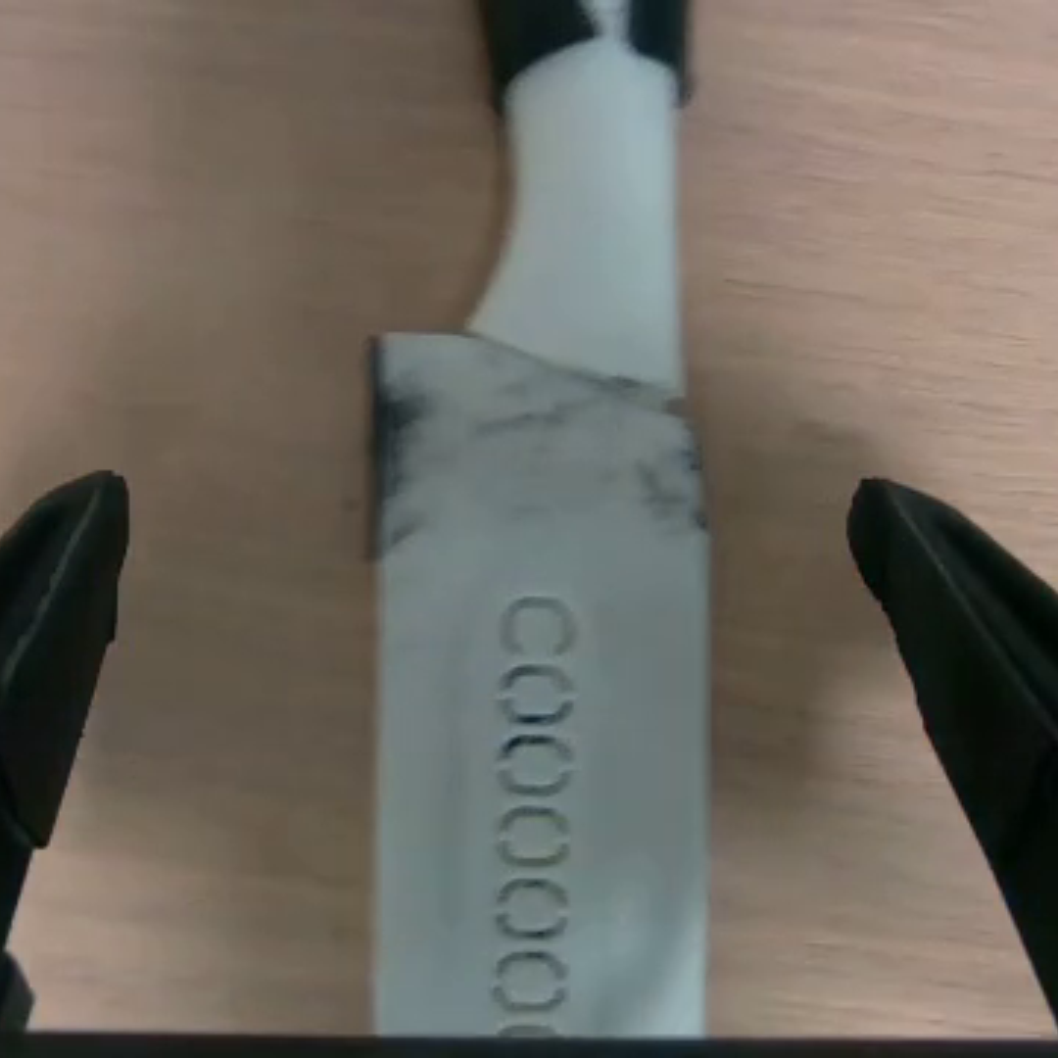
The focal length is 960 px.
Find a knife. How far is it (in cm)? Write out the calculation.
Location: (536, 533)
Edge pixels: (375, 519), (704, 518)
Apparent size = sqrt((704 - 375)^2 + (519 - 518)^2) = 329 px
True size: about 4.3 cm
Distance = focal length * true size / apparent size = 960 * 4.3 / 329 = 12.5 cm
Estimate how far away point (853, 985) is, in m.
0.13
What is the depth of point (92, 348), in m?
0.14
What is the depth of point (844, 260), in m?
0.14
